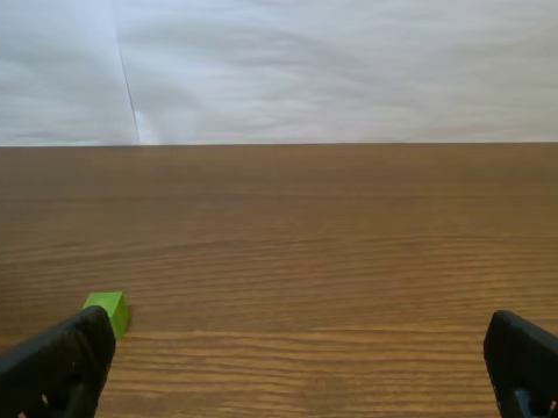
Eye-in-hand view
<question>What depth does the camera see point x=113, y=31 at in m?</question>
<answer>0.542 m</answer>
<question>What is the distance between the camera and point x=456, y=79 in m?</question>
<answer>0.569 m</answer>
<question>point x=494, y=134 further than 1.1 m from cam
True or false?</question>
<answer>false</answer>
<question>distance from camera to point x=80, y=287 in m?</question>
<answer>0.359 m</answer>
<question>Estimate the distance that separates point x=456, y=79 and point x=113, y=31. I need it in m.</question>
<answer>0.505 m</answer>
